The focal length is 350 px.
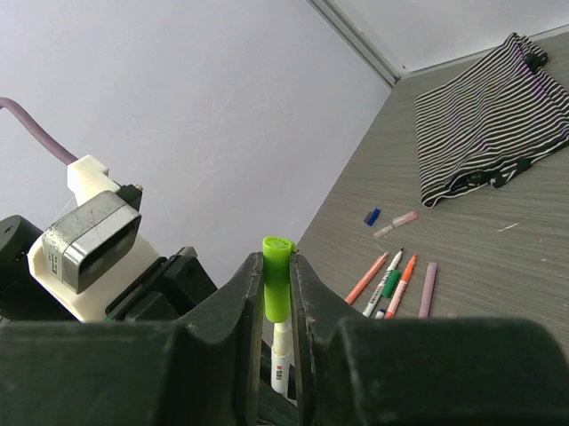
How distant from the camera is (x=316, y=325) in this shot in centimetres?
7.4

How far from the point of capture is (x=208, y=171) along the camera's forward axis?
2.465 ft

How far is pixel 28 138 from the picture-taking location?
0.621 m

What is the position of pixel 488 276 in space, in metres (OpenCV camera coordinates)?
(0.246, 0.070, 0.407)

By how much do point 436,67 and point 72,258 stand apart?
811 millimetres

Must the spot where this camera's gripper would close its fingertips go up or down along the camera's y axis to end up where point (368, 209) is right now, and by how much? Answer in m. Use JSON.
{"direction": "up", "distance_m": 0.033}

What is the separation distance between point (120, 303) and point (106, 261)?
0.030 metres

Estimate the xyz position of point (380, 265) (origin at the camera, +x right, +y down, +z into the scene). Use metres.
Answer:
(0.160, 0.077, 0.551)

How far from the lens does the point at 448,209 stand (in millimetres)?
508

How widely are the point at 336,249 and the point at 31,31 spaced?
2.186ft

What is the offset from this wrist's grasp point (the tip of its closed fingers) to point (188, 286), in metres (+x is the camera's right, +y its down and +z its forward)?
(-0.055, 0.025, 0.067)

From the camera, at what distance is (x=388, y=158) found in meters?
0.696

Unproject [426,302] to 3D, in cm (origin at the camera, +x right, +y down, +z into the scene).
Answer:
(18.8, 10.9, 44.5)

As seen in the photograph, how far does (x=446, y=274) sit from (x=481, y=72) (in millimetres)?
380

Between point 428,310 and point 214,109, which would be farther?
point 214,109

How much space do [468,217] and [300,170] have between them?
0.430m

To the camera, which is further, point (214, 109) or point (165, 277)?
point (214, 109)

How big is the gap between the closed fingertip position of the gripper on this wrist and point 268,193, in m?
0.665

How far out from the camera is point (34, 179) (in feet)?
2.083

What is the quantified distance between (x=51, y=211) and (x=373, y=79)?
777 millimetres

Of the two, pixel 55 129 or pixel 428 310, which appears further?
pixel 55 129

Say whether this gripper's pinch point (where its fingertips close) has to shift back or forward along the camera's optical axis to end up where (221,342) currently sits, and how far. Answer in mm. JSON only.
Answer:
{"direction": "back", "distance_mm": 98}

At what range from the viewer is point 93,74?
64.5 cm

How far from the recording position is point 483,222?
452 mm

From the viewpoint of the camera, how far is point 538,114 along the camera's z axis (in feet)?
1.517

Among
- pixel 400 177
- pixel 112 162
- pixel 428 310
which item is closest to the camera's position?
pixel 428 310

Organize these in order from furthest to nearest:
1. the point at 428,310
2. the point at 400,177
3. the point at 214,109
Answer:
the point at 214,109, the point at 400,177, the point at 428,310
